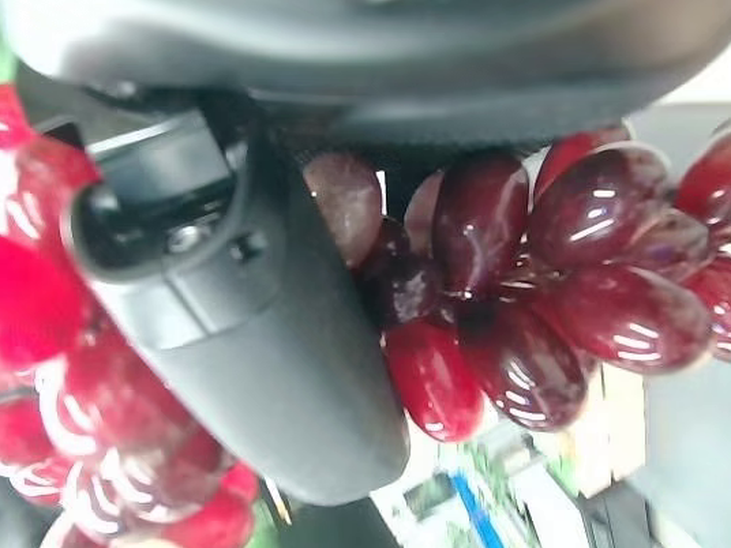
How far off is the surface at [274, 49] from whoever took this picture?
0.043 metres
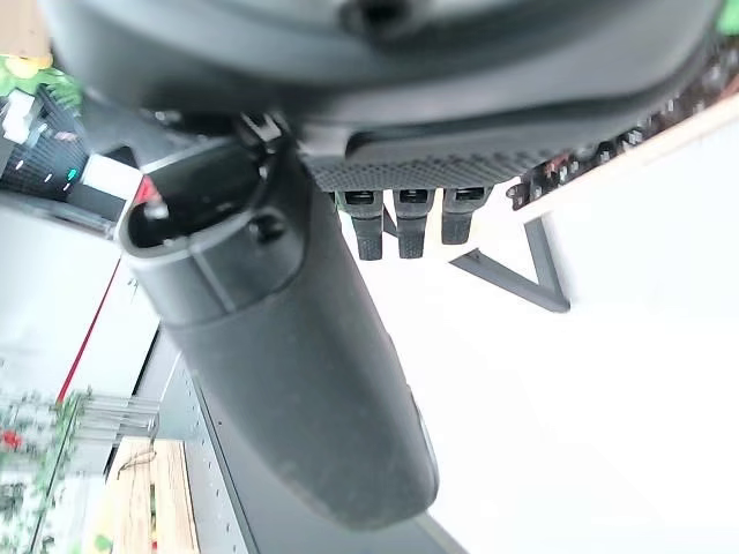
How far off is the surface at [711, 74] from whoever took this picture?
0.227 metres
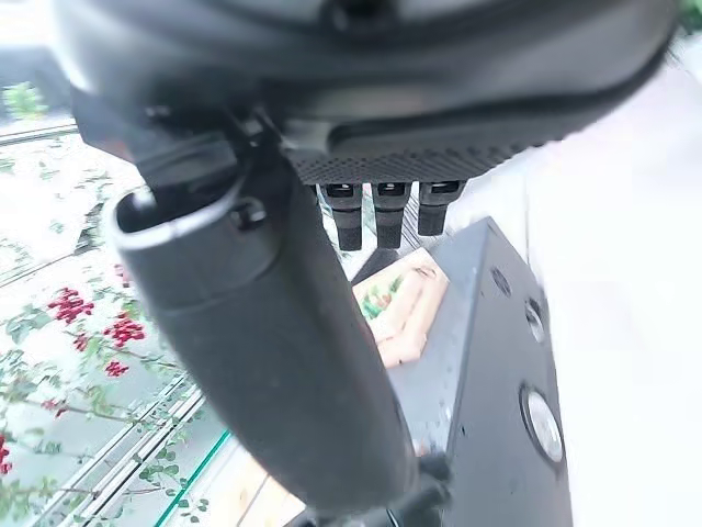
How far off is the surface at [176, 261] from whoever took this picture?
0.049 metres
